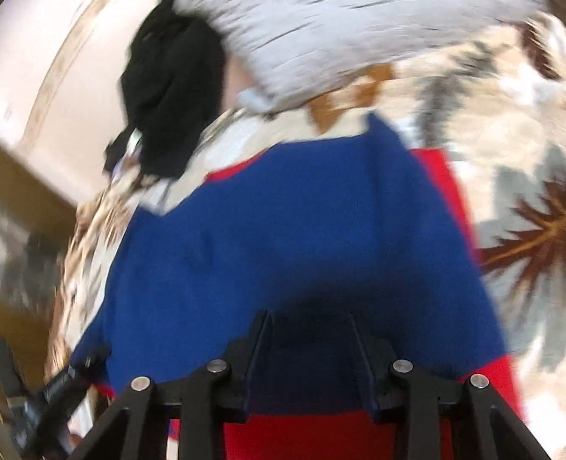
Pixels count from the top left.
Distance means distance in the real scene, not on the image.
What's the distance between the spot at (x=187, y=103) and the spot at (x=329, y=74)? 28.4 centimetres
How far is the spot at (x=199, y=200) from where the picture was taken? 28.7 centimetres
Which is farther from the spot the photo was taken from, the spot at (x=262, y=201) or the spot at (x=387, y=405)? The spot at (x=262, y=201)
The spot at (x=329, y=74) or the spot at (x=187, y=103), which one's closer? The spot at (x=329, y=74)
